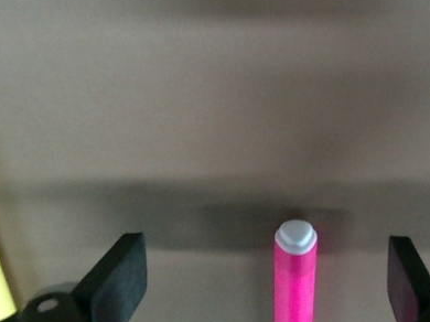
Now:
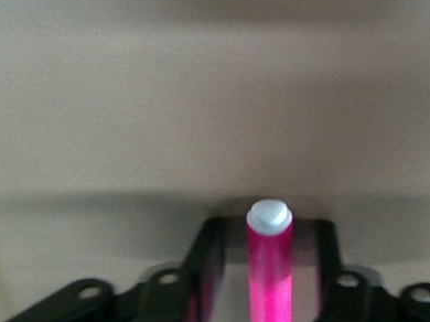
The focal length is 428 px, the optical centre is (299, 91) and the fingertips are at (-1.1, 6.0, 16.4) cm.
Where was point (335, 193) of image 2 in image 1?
[348, 184]
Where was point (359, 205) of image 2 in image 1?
[372, 195]
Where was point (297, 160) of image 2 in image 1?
[309, 154]
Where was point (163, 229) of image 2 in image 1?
[176, 215]
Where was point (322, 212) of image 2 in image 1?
[334, 201]
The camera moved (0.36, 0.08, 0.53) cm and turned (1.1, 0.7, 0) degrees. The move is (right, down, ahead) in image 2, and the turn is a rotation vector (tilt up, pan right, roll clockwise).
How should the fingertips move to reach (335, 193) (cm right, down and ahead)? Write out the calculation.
In image 1: (348, 184)
Lens distortion: small
With the camera's turn undone = (348, 184) rotated by (-1.1, -0.7, 0) degrees = (343, 193)
Parallax in x = 343 - 335 = 8 px, too small to triangulate
Estimated depth ≈ 15.0 cm
Right of the camera = (x - centre x) · depth / focal length = (335 - 299) · 15.0 / 428 = 1.3 cm
Down from the camera = (y - centre y) · depth / focal length = (193 - 91) · 15.0 / 428 = 3.6 cm
From the fingertips = (right, down, depth) - fingertips = (1.3, 3.6, 15.0) - (-1.1, 6.0, 16.4) = (2.4, -2.4, -1.4) cm
If I closed now, would that point be between the fingertips? no
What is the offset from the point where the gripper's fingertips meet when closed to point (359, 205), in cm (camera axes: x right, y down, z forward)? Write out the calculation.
In image 1: (372, 195)
Lens distortion: small
With the camera's turn undone = (372, 195) rotated by (-1.1, -0.7, 0) degrees = (367, 204)
Parallax in x = 367 - 359 = 8 px, too small to triangulate
Estimated depth ≈ 15.2 cm
Right of the camera = (x - centre x) · depth / focal length = (359 - 299) · 15.2 / 428 = 2.1 cm
Down from the camera = (y - centre y) · depth / focal length = (205 - 91) · 15.2 / 428 = 4.0 cm
From the fingertips = (right, down, depth) - fingertips = (2.1, 4.0, 15.2) - (-1.1, 6.0, 16.4) = (3.2, -2.0, -1.2) cm
If I closed now, would that point be between the fingertips? no
